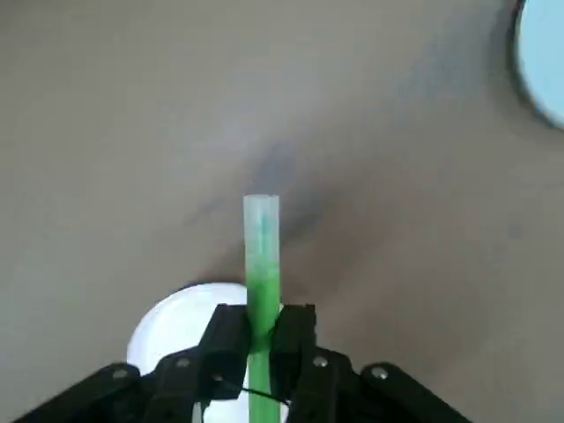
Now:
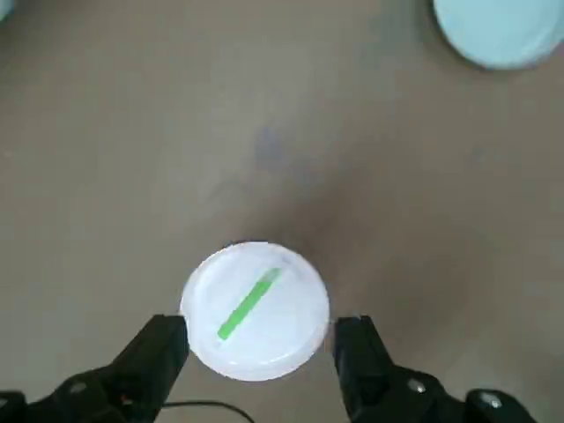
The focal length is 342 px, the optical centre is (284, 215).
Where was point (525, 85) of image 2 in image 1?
out of view
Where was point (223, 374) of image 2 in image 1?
out of view
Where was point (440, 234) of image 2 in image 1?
[462, 311]
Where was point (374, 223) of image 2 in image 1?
[387, 284]
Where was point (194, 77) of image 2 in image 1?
[196, 67]
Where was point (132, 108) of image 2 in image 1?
[112, 92]
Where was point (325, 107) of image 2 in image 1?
[354, 133]
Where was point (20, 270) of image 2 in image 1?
out of view
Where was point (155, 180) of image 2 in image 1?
[126, 186]
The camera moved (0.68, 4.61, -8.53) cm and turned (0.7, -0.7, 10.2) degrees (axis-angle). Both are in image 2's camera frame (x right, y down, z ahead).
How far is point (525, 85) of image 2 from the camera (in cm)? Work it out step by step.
In image 1: out of view, so can't triangulate
Estimated depth: about 42.9 cm
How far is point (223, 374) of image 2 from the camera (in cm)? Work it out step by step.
In image 1: out of view, so can't triangulate
Estimated depth: about 43.9 cm
